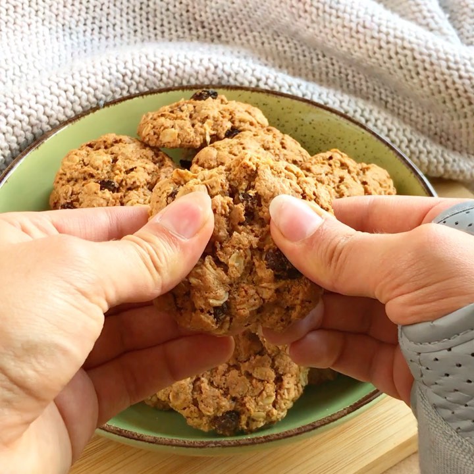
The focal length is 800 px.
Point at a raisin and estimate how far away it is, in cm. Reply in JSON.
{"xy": [280, 265], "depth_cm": 26.8}
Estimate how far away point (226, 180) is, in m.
0.273
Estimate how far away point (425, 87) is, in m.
0.400
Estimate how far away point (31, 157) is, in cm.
35.9
